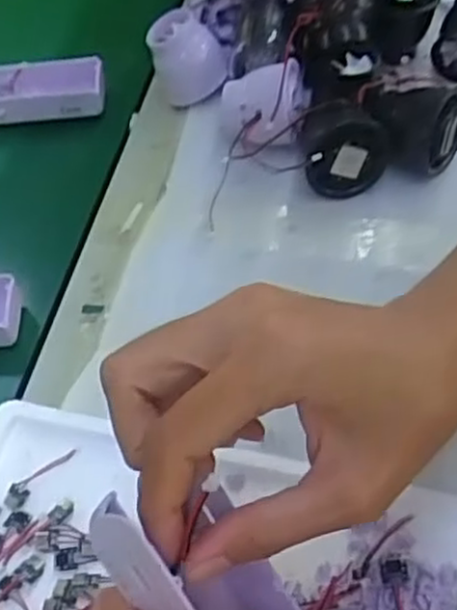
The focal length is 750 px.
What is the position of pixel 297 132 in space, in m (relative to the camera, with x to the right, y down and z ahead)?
(0.047, -0.117, 0.546)

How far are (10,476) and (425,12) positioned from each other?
0.442 metres

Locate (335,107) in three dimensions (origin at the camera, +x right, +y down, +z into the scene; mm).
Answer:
(70, -130, 533)

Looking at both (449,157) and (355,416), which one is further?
(449,157)

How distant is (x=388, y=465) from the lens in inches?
9.05

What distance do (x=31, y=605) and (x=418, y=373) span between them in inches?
9.25

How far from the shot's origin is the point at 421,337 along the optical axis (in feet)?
0.816

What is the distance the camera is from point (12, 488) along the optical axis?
15.58 inches

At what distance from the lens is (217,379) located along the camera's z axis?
0.729ft

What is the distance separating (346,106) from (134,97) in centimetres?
20.0

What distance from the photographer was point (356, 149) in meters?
0.518

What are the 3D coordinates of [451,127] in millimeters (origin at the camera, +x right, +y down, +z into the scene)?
(146, -115, 528)

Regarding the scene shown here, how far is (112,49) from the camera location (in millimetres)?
1012

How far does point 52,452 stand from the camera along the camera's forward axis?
1.356ft

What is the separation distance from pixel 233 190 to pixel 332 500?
1.150 feet

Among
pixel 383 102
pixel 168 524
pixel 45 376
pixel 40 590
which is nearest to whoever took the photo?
pixel 168 524

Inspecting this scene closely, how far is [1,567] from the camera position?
0.372 meters

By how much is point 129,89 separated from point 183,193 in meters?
0.156

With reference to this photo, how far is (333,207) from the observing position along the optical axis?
1.764 ft

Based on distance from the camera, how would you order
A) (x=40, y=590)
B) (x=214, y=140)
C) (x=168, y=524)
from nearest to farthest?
1. (x=168, y=524)
2. (x=40, y=590)
3. (x=214, y=140)

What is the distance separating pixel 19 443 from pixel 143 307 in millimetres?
123

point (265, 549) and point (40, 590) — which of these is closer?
point (265, 549)

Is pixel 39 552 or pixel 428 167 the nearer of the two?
pixel 39 552
